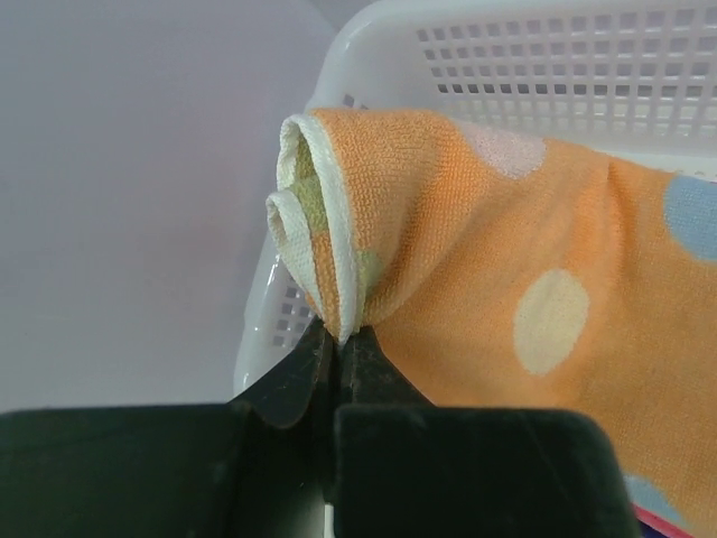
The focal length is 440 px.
Prompt: Find the depth of the spot at (x=110, y=309). Reply in plain English.
Response: About 21.8 cm.

Prompt: Are the camera and the spot at (x=134, y=342) separated by more than 40 cm?
Response: no

Prompt: What's farther from the viewpoint: the spot at (x=669, y=221) or the spot at (x=269, y=279)? Reply in plain English.
Response: The spot at (x=269, y=279) is the farther one.

Prompt: Is the spot at (x=404, y=185) or the spot at (x=242, y=290) the nearer one? Reply in plain English.
Response: The spot at (x=404, y=185).

Prompt: Give the depth of the spot at (x=287, y=228) relative to the camera. Reply in plain English.
Response: The spot at (x=287, y=228) sits about 11.4 cm away.

Prompt: Measure the spot at (x=287, y=228) to the spot at (x=269, y=279), straight line. Reply in plain English.
Response: Roughly 14.6 cm in a straight line.

